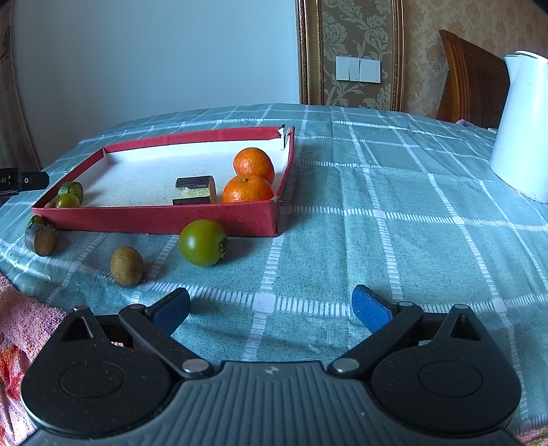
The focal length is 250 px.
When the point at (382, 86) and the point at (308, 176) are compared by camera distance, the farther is the point at (382, 86).
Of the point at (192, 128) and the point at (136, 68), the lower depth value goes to the point at (192, 128).
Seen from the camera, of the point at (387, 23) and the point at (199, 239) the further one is the point at (387, 23).
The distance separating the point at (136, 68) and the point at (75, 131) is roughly 39.2 centimetres.
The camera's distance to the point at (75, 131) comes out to 79.4 centimetres.
